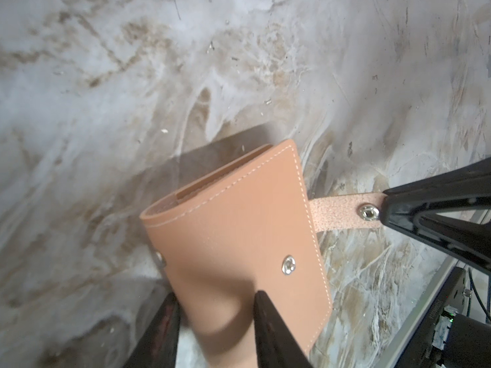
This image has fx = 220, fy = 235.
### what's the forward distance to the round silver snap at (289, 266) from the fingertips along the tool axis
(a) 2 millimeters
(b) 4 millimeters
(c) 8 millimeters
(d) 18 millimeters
(d)

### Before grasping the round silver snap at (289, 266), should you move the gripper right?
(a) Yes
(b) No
(a)

